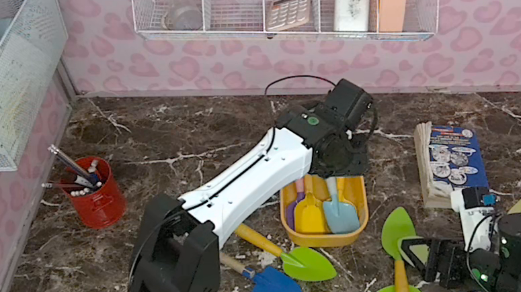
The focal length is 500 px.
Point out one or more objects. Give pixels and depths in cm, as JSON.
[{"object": "purple shovel pink handle", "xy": [291, 209], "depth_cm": 100.6}, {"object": "thick blue cover book", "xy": [450, 159], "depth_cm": 107.2}, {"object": "red pen cup", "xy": [88, 181], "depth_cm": 97.0}, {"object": "blue shovel wooden handle", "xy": [273, 286], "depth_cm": 91.8}, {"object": "green pointed trowel yellow handle", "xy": [300, 262], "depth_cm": 94.6}, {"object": "narrow green trowel yellow handle", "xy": [399, 225], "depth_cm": 98.7}]
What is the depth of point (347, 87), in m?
0.727
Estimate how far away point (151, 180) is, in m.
1.076
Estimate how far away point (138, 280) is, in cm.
57.7
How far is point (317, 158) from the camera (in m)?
0.667
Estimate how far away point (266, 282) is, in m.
0.922
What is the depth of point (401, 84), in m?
1.265
